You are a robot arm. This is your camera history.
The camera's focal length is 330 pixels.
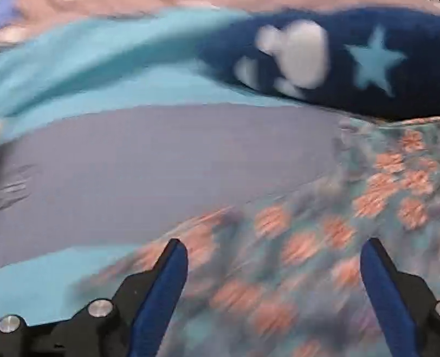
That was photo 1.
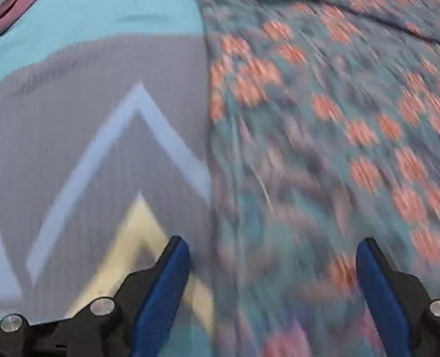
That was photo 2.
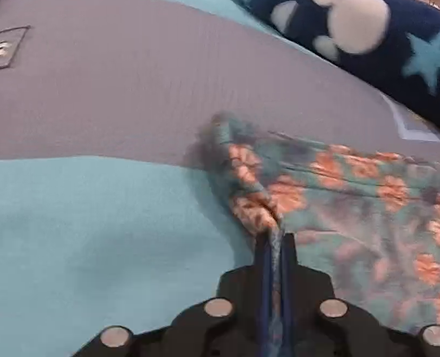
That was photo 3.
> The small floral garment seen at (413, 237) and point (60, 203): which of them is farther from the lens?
The small floral garment seen at (413, 237) is deeper.
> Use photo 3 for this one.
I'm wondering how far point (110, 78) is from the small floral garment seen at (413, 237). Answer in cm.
It comes to 19 centimetres.
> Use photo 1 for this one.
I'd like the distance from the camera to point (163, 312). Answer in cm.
Roughly 9 centimetres.
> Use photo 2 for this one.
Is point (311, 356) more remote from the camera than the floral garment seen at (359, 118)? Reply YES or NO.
NO
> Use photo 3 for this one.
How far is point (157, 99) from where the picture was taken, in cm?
Point (157, 99) sits about 16 centimetres away.
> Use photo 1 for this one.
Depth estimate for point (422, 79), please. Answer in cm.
I'd estimate 21 centimetres.
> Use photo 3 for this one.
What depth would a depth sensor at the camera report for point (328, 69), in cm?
It's roughly 24 centimetres from the lens.
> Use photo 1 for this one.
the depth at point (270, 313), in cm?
Looks like 15 centimetres.
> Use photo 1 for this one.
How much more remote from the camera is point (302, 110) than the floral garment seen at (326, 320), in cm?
15 centimetres behind.
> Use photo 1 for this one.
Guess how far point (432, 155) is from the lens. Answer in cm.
Looks like 20 centimetres.
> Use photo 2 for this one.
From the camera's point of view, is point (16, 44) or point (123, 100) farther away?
Point (16, 44).
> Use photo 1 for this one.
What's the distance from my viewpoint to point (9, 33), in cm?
It's roughly 49 centimetres from the lens.
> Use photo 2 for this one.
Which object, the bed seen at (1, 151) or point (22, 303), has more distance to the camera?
The bed seen at (1, 151) is more distant.
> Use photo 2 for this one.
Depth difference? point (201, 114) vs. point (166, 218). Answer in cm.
About 3 centimetres.
